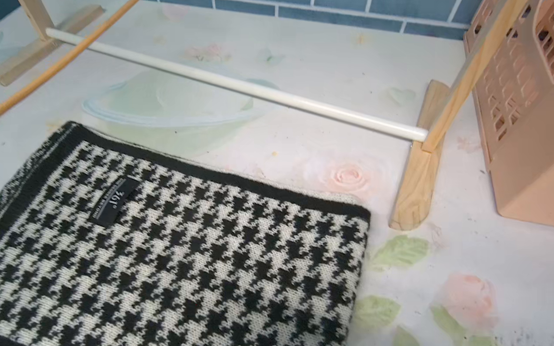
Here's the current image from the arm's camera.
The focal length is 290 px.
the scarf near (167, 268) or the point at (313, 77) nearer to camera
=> The scarf near (167, 268)
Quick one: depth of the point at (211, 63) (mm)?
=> 483 mm
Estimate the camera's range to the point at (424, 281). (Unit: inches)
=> 10.7 in
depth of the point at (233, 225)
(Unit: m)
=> 0.272 m
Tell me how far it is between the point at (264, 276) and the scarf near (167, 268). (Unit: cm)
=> 8.6 cm
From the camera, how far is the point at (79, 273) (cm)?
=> 23.4 cm
